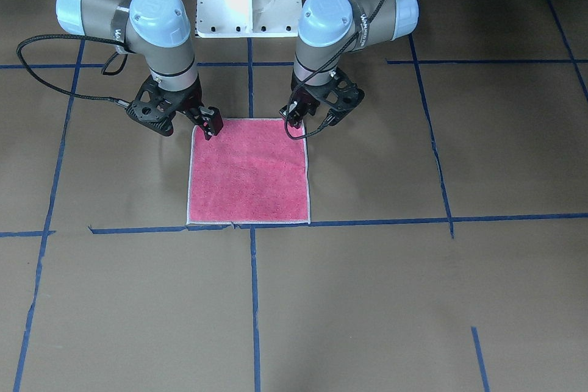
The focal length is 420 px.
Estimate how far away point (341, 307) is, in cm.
77.9
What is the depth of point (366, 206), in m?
0.862
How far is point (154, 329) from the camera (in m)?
0.751
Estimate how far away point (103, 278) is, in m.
0.781
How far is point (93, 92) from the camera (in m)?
0.948
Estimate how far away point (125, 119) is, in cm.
91.4
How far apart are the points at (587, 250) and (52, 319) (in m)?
1.026
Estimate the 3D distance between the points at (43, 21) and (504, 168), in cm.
111.5
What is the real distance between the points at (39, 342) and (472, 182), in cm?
87.8
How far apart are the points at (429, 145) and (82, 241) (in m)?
0.739
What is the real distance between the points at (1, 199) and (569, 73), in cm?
130.0
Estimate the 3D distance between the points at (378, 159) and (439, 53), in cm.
33.5
